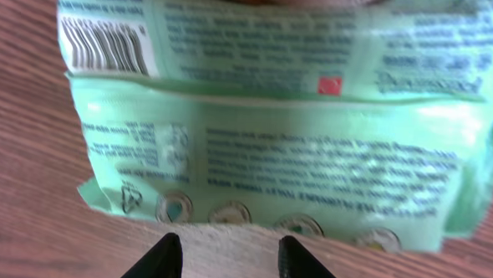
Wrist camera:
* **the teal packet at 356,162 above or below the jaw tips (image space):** above
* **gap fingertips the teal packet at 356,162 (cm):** 5.0
